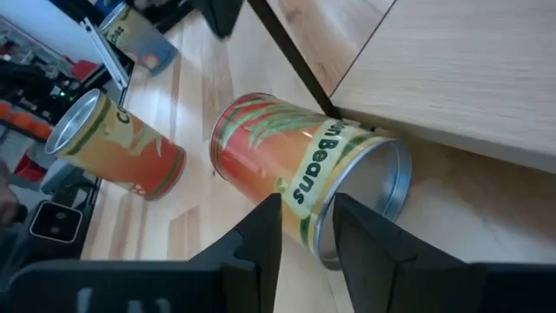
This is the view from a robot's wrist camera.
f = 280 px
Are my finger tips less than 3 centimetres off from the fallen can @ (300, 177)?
Yes.

